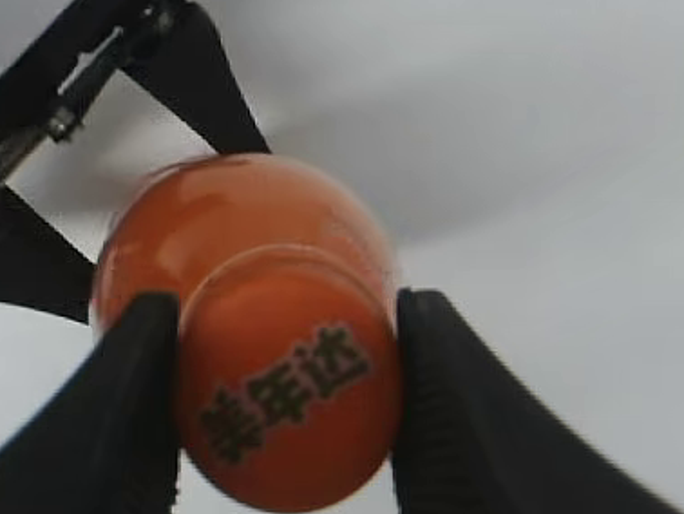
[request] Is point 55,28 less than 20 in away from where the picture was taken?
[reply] Yep.
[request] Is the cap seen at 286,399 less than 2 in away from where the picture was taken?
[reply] Nope.
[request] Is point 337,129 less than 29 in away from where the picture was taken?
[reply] Yep.
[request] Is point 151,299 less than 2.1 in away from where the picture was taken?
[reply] Nope.
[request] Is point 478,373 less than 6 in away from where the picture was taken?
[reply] Yep.
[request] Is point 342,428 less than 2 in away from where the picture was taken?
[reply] Nope.
